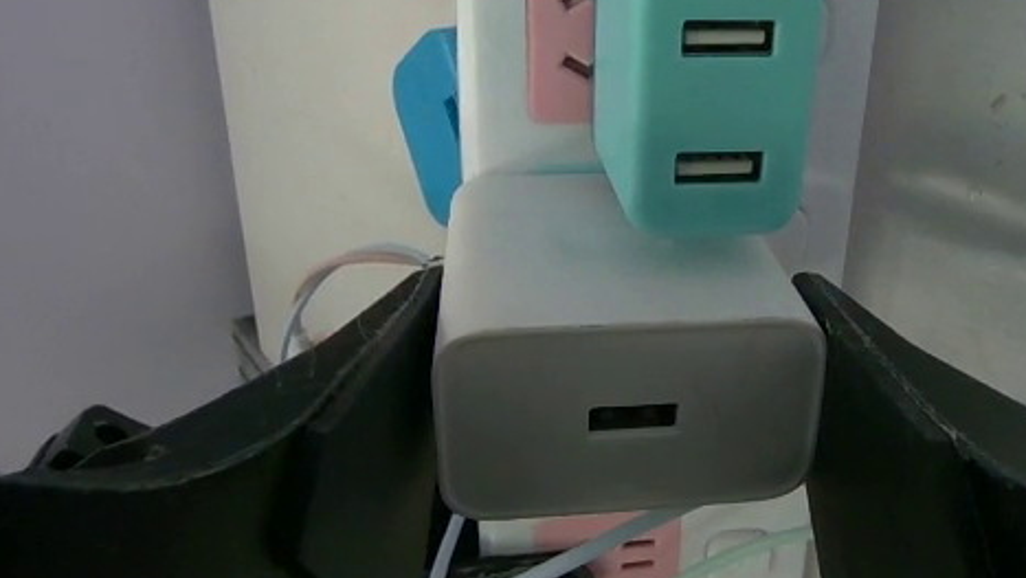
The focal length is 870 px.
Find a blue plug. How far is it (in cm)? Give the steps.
Pixel: (427, 73)
Endpoints: (424, 37), (430, 210)
Apparent span = √((430 − 424)² + (210 − 37)²) = 173 px
Real span ≈ 6.4 cm
Distance from the camera = focal length × real span ÷ apparent span = 870 × 6.4 ÷ 173 = 32.2 cm
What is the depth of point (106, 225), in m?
0.597
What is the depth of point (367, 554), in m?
0.092
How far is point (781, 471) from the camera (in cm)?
11.8
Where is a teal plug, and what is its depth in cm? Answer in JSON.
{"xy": [710, 12], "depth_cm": 10.9}
